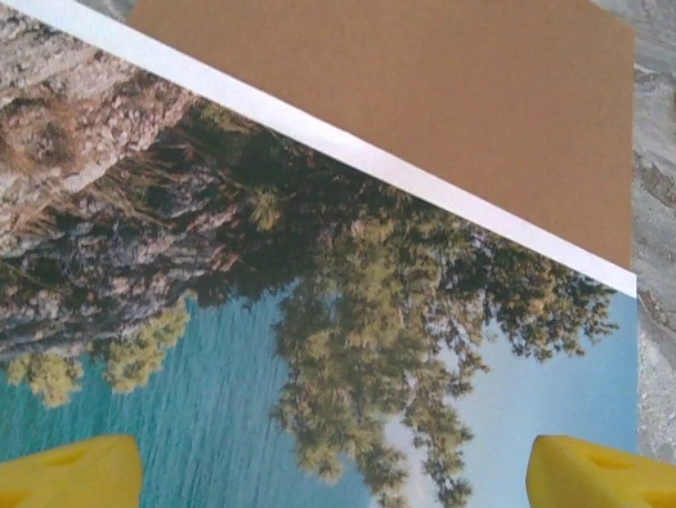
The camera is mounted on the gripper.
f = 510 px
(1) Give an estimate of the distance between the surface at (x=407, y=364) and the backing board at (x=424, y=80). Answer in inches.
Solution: About 6.3 inches apart.
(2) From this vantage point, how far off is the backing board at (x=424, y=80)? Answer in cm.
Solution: 28.8 centimetres.
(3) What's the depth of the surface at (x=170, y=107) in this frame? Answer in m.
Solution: Somewhere near 0.219 metres.
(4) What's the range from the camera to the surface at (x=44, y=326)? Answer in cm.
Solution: Somewhere near 17.3 centimetres.
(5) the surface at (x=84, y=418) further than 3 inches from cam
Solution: Yes
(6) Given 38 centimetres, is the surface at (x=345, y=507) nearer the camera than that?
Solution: Yes
